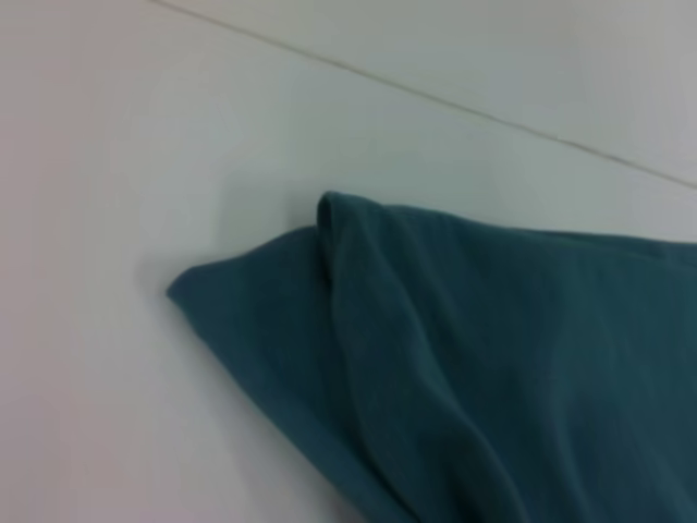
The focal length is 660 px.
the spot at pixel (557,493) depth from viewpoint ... 10 inches
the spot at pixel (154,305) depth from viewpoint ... 8 inches
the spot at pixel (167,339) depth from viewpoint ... 8 inches
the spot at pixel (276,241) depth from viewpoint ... 10 inches
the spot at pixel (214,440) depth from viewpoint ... 8 inches
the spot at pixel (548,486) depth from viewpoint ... 10 inches
